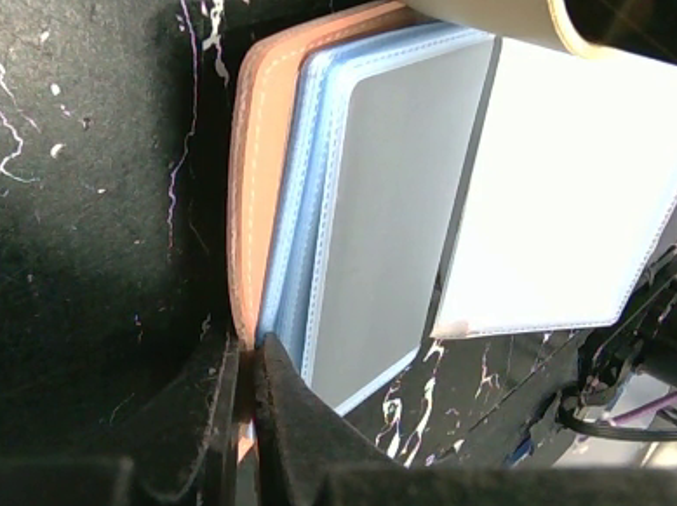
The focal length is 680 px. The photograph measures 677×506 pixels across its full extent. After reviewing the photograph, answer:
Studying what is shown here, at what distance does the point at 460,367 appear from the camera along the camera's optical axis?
268mm

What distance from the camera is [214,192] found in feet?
0.421

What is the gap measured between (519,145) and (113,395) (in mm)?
112

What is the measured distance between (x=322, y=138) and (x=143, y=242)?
3.7cm

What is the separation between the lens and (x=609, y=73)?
168 mm

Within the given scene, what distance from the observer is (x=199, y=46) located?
11.1 cm

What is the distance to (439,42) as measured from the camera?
13.4 cm

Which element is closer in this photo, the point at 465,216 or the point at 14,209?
the point at 14,209

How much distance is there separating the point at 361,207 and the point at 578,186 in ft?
0.245

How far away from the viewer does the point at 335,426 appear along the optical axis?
0.092 metres

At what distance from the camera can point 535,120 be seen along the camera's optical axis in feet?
0.558

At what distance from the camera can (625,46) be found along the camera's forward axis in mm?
115

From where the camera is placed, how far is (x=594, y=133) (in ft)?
0.580

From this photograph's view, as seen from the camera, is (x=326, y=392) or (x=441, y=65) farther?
(x=326, y=392)

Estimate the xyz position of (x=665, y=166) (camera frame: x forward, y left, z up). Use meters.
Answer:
(0.188, -0.085, 0.023)

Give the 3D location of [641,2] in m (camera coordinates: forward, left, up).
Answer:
(0.109, -0.045, 0.038)

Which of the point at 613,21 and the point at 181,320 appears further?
the point at 181,320

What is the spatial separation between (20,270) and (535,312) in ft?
0.505

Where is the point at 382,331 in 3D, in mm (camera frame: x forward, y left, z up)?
(173, -10, -20)

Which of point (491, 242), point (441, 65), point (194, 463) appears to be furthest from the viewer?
point (491, 242)

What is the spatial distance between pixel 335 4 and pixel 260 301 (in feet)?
0.194

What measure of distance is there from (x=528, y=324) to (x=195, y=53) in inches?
5.55

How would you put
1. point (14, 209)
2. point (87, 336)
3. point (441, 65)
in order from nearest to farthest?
1. point (14, 209)
2. point (87, 336)
3. point (441, 65)
